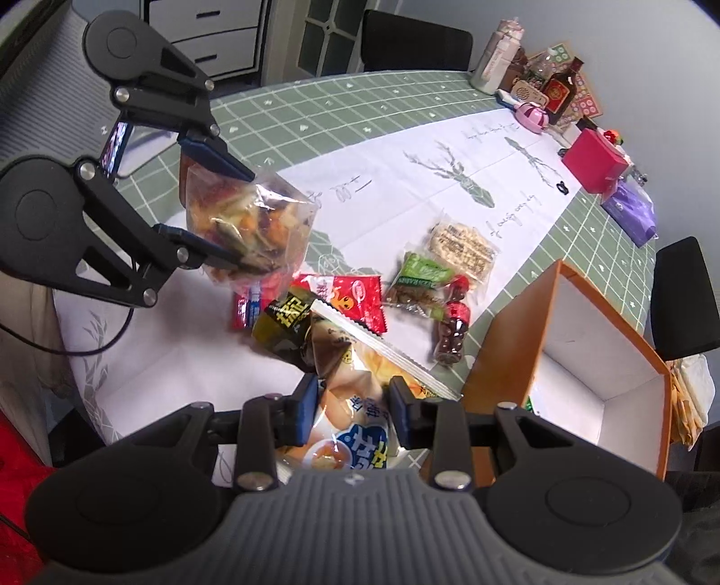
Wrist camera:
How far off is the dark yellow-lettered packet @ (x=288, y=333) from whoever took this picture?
roughly 0.269 m
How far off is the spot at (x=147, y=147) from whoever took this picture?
roughly 0.368 m
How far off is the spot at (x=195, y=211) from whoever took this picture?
roughly 0.176 m
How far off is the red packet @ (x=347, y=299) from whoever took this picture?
roughly 0.317 m
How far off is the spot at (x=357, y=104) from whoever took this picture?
roughly 0.537 m
